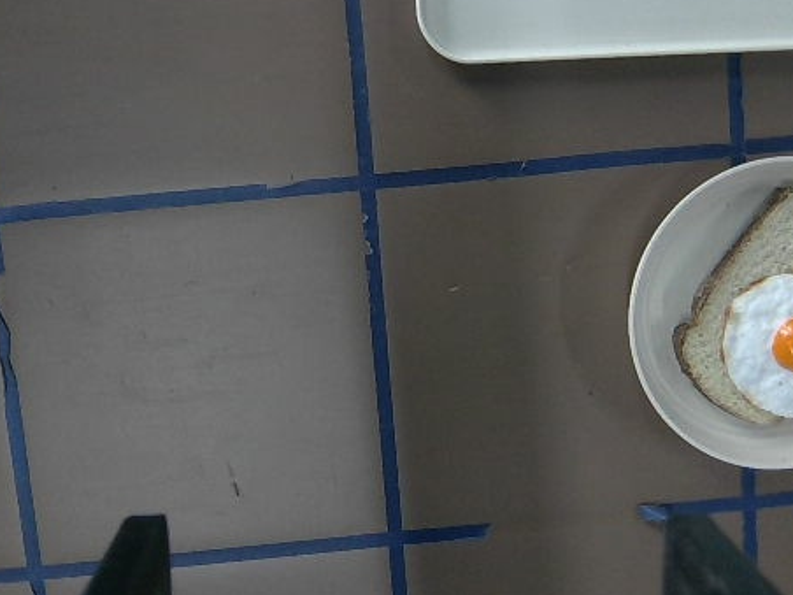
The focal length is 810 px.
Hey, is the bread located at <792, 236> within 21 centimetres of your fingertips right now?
no

